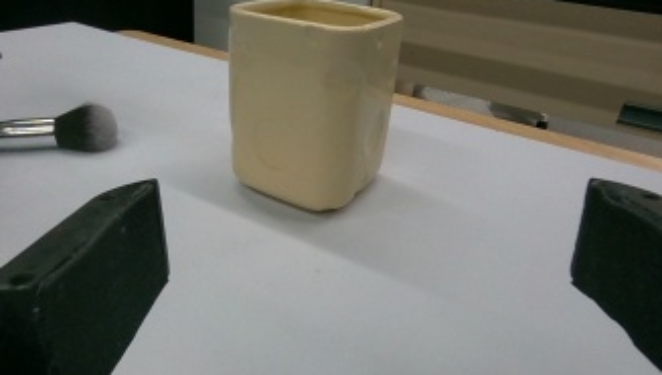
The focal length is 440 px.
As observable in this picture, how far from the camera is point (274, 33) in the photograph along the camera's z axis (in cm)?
21.5

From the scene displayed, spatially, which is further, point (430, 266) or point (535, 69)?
point (535, 69)

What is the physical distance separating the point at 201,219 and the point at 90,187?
79 mm

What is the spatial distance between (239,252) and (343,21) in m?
0.16

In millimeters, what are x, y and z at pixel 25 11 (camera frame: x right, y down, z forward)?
(-945, -545, 1328)

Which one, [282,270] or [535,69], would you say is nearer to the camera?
[282,270]

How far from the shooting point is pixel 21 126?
29.5 cm

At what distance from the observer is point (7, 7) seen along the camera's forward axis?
1283 mm

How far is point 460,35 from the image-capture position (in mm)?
1368

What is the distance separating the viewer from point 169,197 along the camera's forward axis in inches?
10.55

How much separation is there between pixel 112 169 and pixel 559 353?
275mm

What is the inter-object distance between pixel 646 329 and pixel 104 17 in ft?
5.92

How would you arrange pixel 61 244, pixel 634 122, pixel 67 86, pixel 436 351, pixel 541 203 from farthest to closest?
pixel 634 122 → pixel 67 86 → pixel 541 203 → pixel 436 351 → pixel 61 244

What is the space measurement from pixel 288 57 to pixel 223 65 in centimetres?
32.5

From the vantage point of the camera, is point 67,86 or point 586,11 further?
point 586,11

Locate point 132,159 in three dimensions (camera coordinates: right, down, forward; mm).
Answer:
(-138, -20, 304)

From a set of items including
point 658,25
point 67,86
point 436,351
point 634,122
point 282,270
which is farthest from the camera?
point 634,122

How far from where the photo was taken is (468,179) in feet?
1.05

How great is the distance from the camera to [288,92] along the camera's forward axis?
225 millimetres

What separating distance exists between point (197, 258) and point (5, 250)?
0.09 metres

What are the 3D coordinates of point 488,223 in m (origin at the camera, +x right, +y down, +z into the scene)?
(0.098, 0.022, 0.273)

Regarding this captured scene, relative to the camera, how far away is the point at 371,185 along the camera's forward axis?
301 mm

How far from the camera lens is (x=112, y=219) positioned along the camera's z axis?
7.4 centimetres
